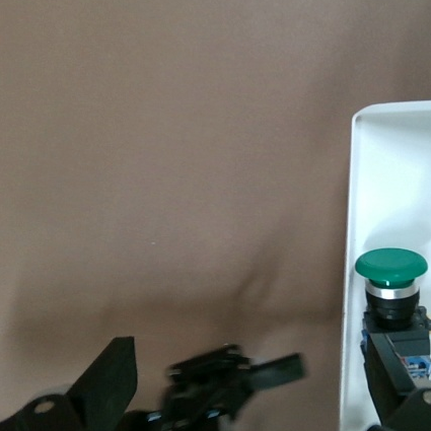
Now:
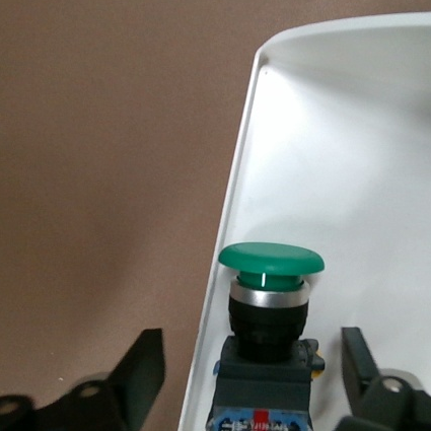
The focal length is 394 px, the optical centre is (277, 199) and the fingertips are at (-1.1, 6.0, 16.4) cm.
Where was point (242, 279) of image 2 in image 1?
[373, 281]
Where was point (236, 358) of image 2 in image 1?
[375, 328]
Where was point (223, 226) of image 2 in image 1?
[350, 240]
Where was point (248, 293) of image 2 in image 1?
[379, 290]
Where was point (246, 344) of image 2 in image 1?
[380, 319]
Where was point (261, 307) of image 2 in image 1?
[388, 299]
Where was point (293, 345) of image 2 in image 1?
[412, 316]
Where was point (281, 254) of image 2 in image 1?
[397, 264]
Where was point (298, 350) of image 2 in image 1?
[415, 317]
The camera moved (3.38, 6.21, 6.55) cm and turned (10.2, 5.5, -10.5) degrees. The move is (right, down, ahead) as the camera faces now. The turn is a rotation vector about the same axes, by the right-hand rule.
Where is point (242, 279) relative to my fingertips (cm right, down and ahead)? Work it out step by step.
In image 1: (373, 281)
Lens distortion: small
With the camera's turn undone = (373, 281) rotated by (-10.2, -5.5, 10.5) degrees = (315, 369)
Disparity in y = 369 - 279 = 90 px
Pixels from centre = 369 - 199 = 170 px
Depth = (focal length * move down - pixels from centre * move ahead) / disparity = (394 * 6.21 - 170 * 6.55) / 90 = (2446.74 - 1113.5) / 90 = 1333.24 / 90 = 14.8 cm
Right of the camera = (x - centre x) * depth / focal length = (242 - 277) * 14.8 / 394 = -1.3 cm
Down from the camera = (y - centre y) * depth / focal length = (279 - 199) * 14.8 / 394 = 3.0 cm
Offset = (right, down, depth) - fingertips = (-1.3, 3.0, 14.8) - (-1.1, 6.0, 16.4) = (-0.2, -3.0, -1.6) cm
Would the fingertips close on that exact spot? no
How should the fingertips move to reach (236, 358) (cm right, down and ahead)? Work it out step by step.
In image 1: (375, 328)
Lens distortion: small
With the camera's turn undone = (375, 328) rotated by (-10.2, -5.5, 10.5) degrees = (309, 422)
Disparity in x = 309 - 236 = 73 px
Pixels from centre = 309 - 277 = 32 px
Depth = (focal length * move right - pixels from centre * move ahead) / disparity = (394 * 3.38 - 32 * 6.55) / 73 = (1331.72 - 209.6) / 73 = 1122.12 / 73 = 15.4 cm
Right of the camera = (x - centre x) * depth / focal length = (236 - 277) * 15.4 / 394 = -1.6 cm
Down from the camera = (y - centre y) * depth / focal length = (358 - 199) * 15.4 / 394 = 6.2 cm
Offset = (right, down, depth) - fingertips = (-1.6, 6.2, 15.4) - (-1.1, 6.0, 16.4) = (-0.5, 0.2, -1.0) cm
Would the fingertips close on that exact spot? yes
